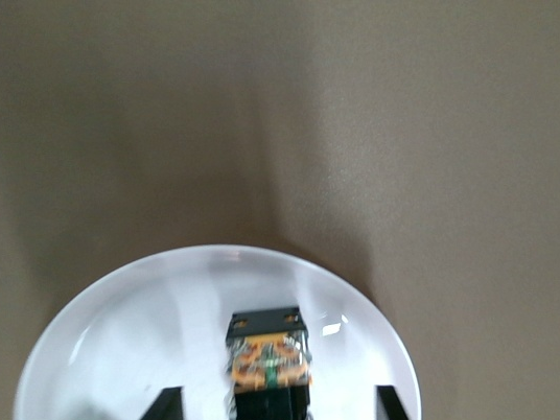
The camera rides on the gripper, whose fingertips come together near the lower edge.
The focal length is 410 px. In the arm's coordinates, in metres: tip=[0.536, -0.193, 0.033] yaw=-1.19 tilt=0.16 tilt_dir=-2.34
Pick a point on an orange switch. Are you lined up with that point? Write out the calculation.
Orange switch: at (270, 381)
Where the gripper would land: (278, 393)
Gap right in the picture ≈ -0.004 m
Gap up in the picture ≈ 0.005 m
Picture right, in the arm's axes = (cos(yaw), sin(yaw)) = (cos(-1.19), sin(-1.19)) = (0.372, -0.928)
Picture up, in the arm's axes = (-sin(yaw), cos(yaw)) = (0.928, 0.372)
Move = gap right · picture right + gap up · picture up = -0.004 · (0.372, -0.928) + 0.005 · (0.928, 0.372) = (0.003, 0.006) m
New position = tip + move = (0.536, -0.193) + (0.003, 0.006) = (0.539, -0.187) m
Distance to move = √(0.003² + 0.006²) = 0.007 m
Lined up (within 0.02 m)? 0.007 < 0.02, so yes
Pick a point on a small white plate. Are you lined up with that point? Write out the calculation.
Small white plate: at (106, 313)
Where the gripper would land: (278, 393)
Gap right in the picture ≈ -0.076 m
Gap up in the picture ≈ 0.028 m
Picture right, in the arm's axes = (cos(yaw), sin(yaw)) = (cos(-1.19), sin(-1.19)) = (0.372, -0.928)
Picture up, in the arm's axes = (-sin(yaw), cos(yaw)) = (0.928, 0.372)
Move = gap right · picture right + gap up · picture up = -0.076 · (0.372, -0.928) + 0.028 · (0.928, 0.372) = (-0.002, 0.081) m
New position = tip + move = (0.536, -0.193) + (-0.002, 0.081) = (0.534, -0.112) m
Distance to move = √((-0.002)² + 0.081²) = 0.081 m
Lined up (within 0.02 m)? 0.081 ≥ 0.02, so no
